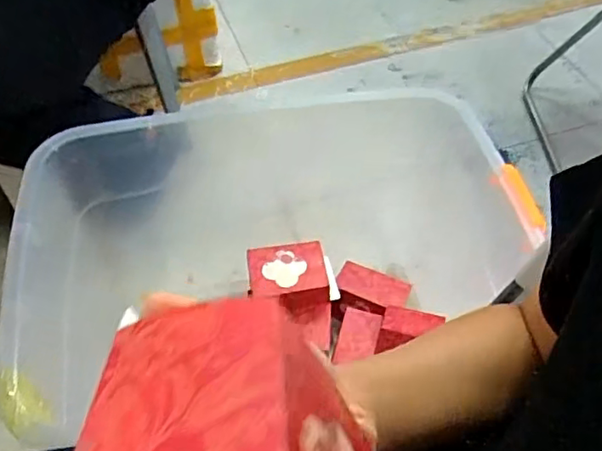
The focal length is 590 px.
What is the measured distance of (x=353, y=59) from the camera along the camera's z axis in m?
1.684

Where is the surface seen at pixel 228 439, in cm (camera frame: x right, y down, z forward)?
(-2.0, 5.9, 15.7)

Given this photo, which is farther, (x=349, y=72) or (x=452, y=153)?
(x=349, y=72)

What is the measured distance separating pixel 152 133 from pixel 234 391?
0.797m

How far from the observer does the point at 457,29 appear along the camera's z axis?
1.768m

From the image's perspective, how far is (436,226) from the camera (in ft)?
4.377

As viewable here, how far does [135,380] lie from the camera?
195 millimetres

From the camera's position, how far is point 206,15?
4.824 feet

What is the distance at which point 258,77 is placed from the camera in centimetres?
166.1

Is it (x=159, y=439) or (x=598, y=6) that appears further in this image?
(x=598, y=6)

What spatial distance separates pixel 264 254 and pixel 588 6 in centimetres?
138.3

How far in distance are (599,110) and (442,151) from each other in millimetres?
617

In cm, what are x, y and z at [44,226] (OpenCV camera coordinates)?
(-35.8, 0.2, 82.1)

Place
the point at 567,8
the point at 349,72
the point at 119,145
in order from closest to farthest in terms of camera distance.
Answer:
1. the point at 119,145
2. the point at 349,72
3. the point at 567,8

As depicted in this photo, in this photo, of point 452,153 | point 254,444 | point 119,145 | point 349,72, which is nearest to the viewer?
point 254,444

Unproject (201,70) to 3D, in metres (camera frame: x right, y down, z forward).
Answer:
(-0.263, -0.403, 1.582)

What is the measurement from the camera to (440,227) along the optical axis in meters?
1.338

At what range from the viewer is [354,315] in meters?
0.990

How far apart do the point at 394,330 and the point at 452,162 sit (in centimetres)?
44.0

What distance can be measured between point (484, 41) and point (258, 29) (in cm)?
65.1

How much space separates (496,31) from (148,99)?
1.023 m

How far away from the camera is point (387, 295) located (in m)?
1.026

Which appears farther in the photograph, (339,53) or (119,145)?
(339,53)
